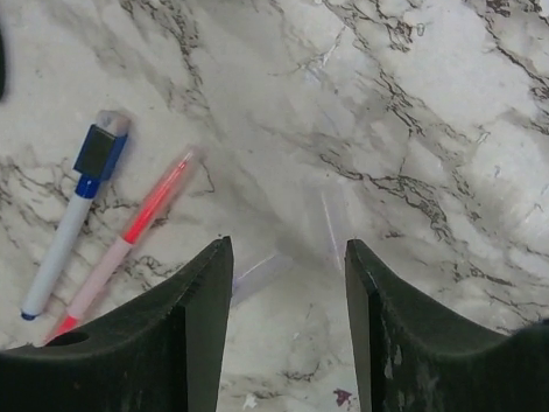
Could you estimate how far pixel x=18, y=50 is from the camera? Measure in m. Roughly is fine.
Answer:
approximately 0.21 metres
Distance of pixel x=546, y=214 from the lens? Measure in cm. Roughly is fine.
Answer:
approximately 19 centimetres
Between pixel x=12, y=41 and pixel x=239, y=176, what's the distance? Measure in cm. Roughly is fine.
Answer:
approximately 12 centimetres
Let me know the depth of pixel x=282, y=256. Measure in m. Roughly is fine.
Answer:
approximately 0.21 metres
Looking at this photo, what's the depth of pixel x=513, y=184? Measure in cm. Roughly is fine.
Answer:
approximately 19 centimetres
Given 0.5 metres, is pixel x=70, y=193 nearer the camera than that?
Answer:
yes
